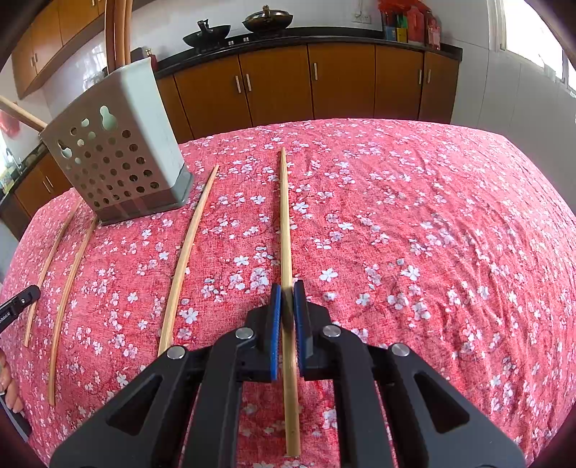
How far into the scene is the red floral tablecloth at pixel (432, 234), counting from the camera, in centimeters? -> 14.6 centimeters.
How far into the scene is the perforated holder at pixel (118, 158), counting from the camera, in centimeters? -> 14.5 centimeters.
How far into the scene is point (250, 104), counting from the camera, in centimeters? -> 112.0 centimeters.
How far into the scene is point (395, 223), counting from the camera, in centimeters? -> 15.7 centimeters.
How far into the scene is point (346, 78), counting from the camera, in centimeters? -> 104.7 centimeters.
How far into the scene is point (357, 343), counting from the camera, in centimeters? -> 6.9 centimeters.
